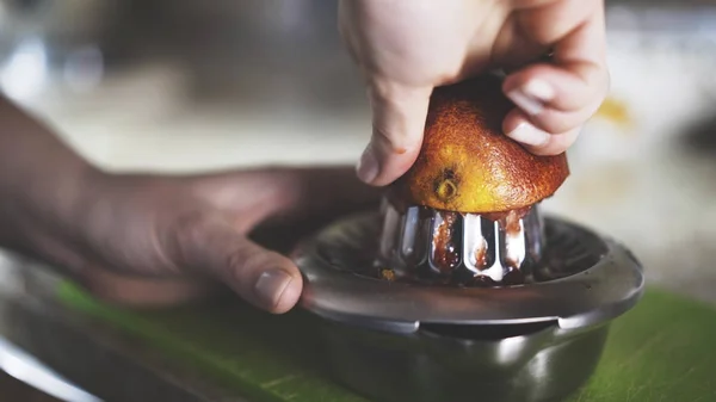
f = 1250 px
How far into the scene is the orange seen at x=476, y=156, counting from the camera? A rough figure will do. 495 mm
